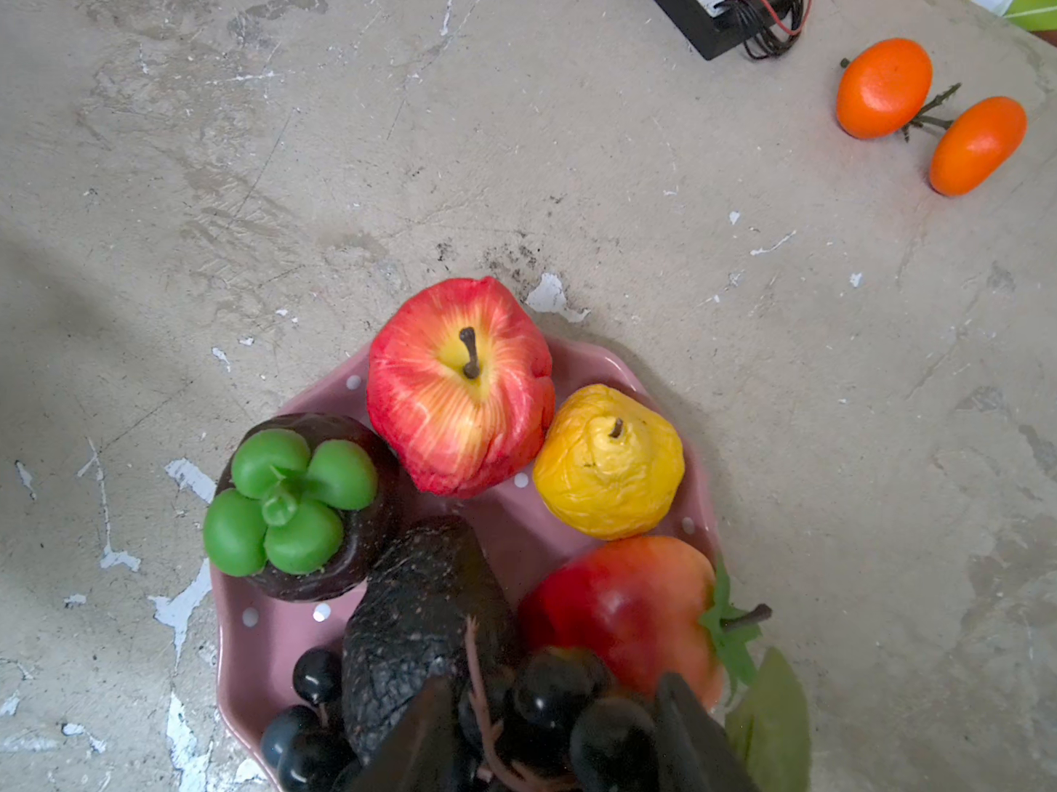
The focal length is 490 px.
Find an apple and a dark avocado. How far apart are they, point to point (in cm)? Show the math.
Apple: at (460, 390), depth ≈ 15.0 cm
Dark avocado: at (431, 584), depth ≈ 15.9 cm
Difference in the image plane ≈ 5.9 cm
Depth difference = 15.9 - 15.0 = 0.9 cm
Straight-line distance = √(difference in the image plane² + depth difference²) = √(5.9² + 0.9²) = 6.0 cm
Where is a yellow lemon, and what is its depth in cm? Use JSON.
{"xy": [611, 463], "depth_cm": 15.9}
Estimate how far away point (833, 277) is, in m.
0.262
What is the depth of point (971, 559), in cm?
23.1
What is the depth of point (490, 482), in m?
0.173
